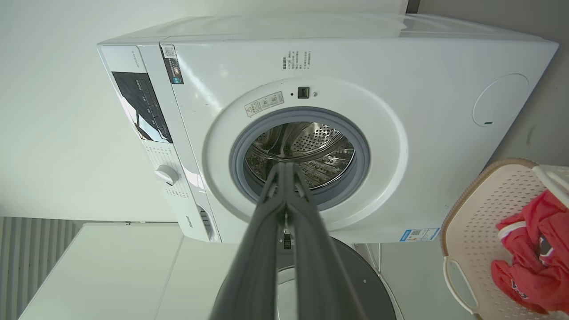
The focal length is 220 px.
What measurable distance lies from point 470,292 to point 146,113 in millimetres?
770

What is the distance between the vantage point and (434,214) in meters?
0.632

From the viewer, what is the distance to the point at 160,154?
51.0 cm

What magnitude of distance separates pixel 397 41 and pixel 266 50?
0.702ft

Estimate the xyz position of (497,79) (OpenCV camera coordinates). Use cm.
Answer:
(40.2, -14.6, 39.0)

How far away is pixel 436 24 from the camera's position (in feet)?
1.531

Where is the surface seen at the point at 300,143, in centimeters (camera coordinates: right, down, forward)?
(8.0, -6.1, 94.0)

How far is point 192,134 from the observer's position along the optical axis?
1.524ft

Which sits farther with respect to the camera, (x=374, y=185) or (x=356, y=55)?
(x=374, y=185)

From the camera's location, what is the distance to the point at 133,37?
1.252ft

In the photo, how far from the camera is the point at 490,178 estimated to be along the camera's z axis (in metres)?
0.395

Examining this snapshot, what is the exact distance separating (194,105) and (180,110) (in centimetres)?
3.3

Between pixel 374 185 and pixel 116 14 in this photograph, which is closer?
pixel 374 185

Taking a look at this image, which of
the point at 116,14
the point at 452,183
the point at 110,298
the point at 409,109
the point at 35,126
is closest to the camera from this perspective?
the point at 409,109

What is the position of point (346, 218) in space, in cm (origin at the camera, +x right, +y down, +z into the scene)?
(19.7, 18.5, 66.3)

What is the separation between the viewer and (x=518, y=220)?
42.7cm

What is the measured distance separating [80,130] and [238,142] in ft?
4.164

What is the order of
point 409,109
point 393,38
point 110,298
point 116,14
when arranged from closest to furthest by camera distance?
1. point 393,38
2. point 409,109
3. point 116,14
4. point 110,298

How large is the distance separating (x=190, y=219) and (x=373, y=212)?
52.7 centimetres

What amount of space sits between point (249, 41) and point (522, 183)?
0.561 metres

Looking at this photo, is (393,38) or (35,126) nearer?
(393,38)

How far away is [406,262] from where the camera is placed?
37.10 inches

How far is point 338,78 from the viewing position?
0.386 metres
